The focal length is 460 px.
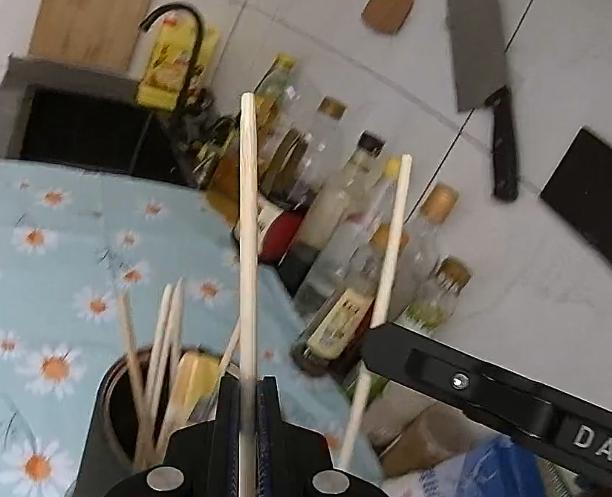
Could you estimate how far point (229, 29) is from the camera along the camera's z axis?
3.553ft

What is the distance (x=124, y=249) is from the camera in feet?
1.845

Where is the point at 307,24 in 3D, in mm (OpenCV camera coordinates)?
(12, -427, 806)

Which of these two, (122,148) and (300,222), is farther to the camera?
(122,148)

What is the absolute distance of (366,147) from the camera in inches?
22.32

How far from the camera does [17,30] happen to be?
84.1 centimetres

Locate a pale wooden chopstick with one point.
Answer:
(246, 257)

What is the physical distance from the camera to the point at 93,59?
0.959 m

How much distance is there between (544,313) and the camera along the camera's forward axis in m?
0.407

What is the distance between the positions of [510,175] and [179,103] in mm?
797

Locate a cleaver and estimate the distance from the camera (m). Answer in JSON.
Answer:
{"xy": [479, 56], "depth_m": 0.482}

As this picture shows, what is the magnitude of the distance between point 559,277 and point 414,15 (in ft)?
1.353

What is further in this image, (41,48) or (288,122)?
(41,48)

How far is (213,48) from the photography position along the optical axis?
1056 mm

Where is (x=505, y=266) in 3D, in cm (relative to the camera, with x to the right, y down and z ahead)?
(21.0, 1.6, 45.1)

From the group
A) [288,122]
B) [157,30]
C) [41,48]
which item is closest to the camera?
[288,122]

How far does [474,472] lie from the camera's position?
0.377 meters

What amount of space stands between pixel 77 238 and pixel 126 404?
38.2 cm

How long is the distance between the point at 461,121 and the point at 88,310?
0.476m

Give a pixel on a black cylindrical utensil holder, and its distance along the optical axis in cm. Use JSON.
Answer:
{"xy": [100, 450], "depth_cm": 18.4}
